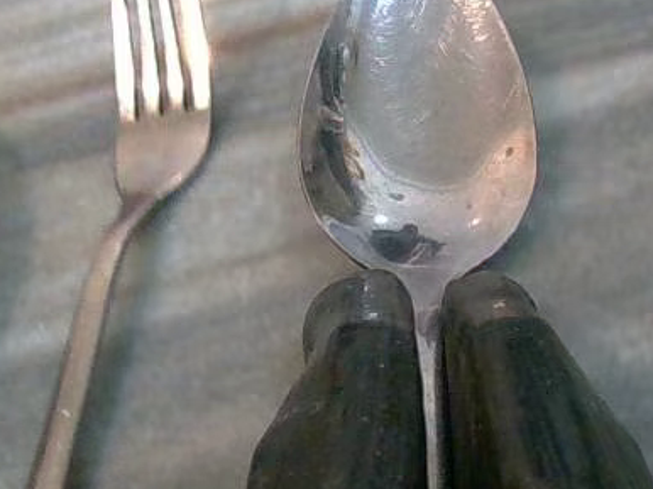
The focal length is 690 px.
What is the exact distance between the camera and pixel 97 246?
141 millimetres

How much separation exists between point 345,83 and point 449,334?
55 millimetres

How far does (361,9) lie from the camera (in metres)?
0.126

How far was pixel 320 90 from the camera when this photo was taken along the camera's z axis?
12.7 cm

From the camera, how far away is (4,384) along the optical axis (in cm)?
12.5

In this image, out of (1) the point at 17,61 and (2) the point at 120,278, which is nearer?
(2) the point at 120,278

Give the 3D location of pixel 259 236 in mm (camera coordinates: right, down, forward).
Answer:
(-12, -1, 128)

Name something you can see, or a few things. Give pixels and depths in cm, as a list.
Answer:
- spoon [418, 117]: 12.2 cm

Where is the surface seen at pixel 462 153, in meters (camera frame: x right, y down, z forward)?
(0.024, -0.016, 0.120)

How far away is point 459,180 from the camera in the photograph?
0.118 metres

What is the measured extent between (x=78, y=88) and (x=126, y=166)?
0.042 m

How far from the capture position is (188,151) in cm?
14.7

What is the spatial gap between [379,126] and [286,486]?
2.95 inches

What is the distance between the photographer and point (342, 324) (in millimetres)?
89

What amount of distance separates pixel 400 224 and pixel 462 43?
0.035m

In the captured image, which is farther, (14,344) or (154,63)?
(154,63)

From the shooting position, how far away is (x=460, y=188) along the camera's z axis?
118 millimetres

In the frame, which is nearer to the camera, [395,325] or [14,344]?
[395,325]
